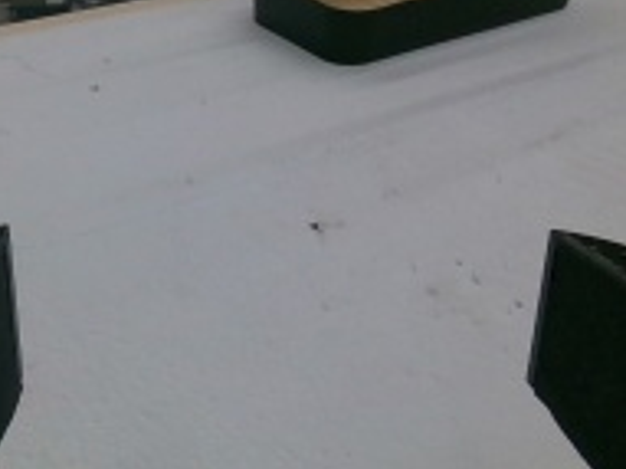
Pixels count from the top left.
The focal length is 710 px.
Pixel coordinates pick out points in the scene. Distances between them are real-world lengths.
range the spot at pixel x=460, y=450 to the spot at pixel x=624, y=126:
9 inches
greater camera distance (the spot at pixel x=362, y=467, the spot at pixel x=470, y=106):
the spot at pixel x=470, y=106
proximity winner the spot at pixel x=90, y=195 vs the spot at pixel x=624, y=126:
the spot at pixel x=90, y=195
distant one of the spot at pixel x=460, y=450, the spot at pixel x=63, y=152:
the spot at pixel x=63, y=152
